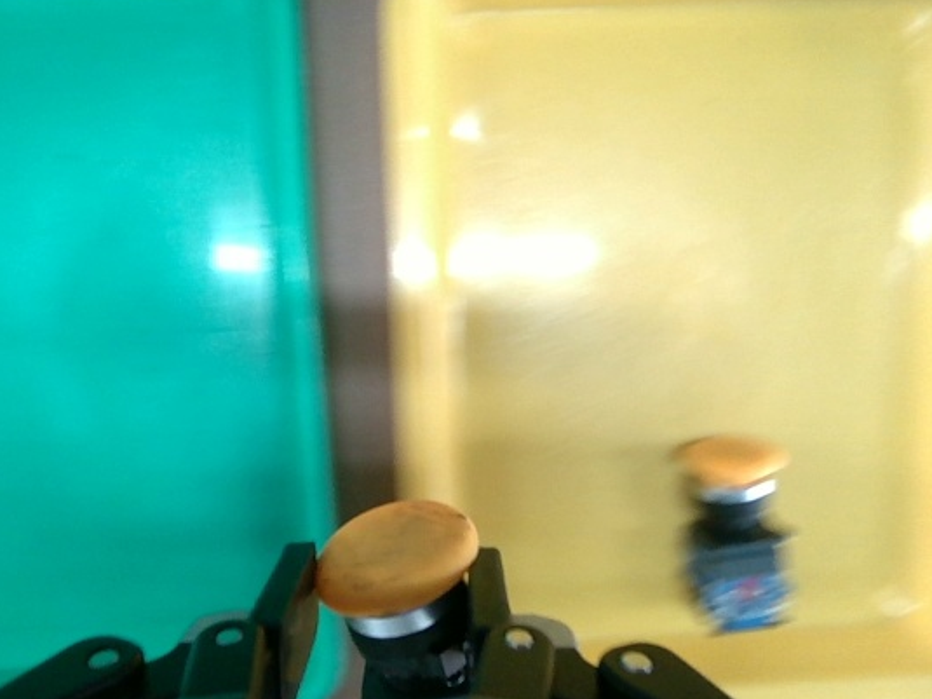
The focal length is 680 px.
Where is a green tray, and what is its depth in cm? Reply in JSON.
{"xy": [70, 236], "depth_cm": 28.9}
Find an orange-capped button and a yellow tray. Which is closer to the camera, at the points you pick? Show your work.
Orange-capped button: at (396, 570), depth ≈ 15.0 cm
Yellow tray: at (852, 150), depth ≈ 29.6 cm
Compare the depths: 15.0 < 29.6
Closer: orange-capped button
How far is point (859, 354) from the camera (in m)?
0.30
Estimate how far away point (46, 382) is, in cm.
29.4
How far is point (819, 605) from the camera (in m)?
0.32
